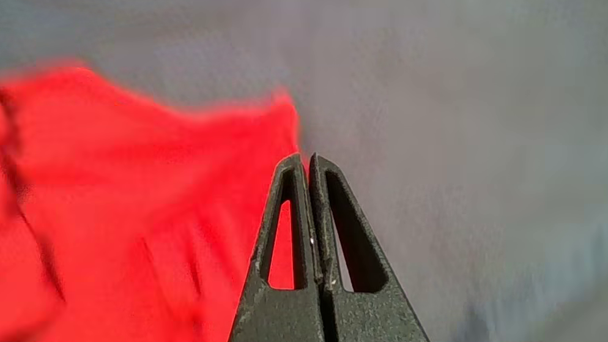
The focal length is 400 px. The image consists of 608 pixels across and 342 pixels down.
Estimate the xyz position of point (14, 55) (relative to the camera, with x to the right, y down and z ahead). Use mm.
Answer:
(-249, -99, 317)

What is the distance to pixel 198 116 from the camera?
311 millimetres

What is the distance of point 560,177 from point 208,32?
11.21 inches

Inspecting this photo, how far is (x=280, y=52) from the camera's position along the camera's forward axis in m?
0.321

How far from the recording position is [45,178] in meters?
0.289

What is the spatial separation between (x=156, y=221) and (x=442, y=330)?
8.34 inches

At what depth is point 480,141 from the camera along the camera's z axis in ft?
0.949

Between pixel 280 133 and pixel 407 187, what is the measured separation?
0.332ft

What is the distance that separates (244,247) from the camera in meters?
0.280

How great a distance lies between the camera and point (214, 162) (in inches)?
11.76

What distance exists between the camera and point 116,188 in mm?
293

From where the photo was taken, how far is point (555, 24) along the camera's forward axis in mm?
308

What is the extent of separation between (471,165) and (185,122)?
215 millimetres

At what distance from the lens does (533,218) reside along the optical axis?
0.898 ft

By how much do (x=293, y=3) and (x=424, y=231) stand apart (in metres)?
0.210

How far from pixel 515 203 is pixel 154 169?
26.1 centimetres

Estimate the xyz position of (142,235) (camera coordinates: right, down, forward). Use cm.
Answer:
(-12.1, 4.8, 28.4)

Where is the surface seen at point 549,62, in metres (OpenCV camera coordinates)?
(0.179, -0.079, 0.300)
